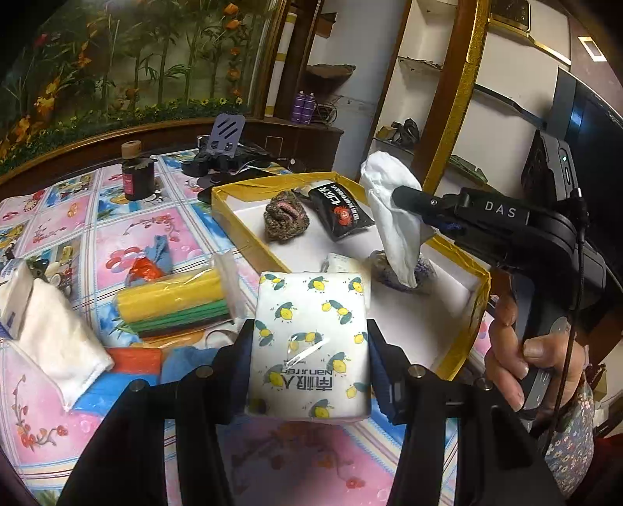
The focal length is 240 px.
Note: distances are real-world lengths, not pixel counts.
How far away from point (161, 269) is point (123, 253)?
0.088 m

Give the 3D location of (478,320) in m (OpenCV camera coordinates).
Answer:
(0.168, 0.058, 0.190)

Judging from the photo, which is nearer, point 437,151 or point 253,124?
point 437,151

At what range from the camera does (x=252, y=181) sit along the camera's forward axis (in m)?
0.314

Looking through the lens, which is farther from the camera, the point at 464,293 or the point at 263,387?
the point at 464,293

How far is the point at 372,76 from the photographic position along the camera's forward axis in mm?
1211

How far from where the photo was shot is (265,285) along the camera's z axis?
0.119 m

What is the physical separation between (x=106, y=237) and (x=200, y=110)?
1.182 m

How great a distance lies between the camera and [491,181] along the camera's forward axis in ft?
3.024

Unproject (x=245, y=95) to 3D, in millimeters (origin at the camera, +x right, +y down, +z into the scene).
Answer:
(-388, -992, 1139)

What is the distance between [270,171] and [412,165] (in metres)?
0.966

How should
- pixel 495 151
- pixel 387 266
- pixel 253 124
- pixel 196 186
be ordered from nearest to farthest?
pixel 387 266 → pixel 196 186 → pixel 495 151 → pixel 253 124

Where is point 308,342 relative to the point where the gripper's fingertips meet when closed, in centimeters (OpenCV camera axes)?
(0.0, 0.1, -3.0)

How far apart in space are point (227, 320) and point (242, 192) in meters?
0.194

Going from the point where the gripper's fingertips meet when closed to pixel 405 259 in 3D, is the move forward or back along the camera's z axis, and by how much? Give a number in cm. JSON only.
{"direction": "forward", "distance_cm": 5.5}

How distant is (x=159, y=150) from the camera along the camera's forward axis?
1.632 ft

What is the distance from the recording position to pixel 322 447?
125mm

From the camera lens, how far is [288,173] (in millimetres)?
481

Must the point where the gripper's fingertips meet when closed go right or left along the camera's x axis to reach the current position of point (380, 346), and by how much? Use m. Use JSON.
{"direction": "right", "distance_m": 0.030}

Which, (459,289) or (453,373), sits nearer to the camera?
(453,373)

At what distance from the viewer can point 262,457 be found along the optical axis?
0.112 m

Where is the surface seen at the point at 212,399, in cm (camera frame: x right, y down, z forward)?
(-3.3, 4.7, 6.7)

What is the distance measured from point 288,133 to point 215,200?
1.265 m

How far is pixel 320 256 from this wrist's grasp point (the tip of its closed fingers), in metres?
0.157

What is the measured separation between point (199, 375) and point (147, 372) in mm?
84

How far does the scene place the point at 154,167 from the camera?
0.406 m

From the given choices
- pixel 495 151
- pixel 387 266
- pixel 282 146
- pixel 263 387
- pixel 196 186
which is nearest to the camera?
pixel 263 387
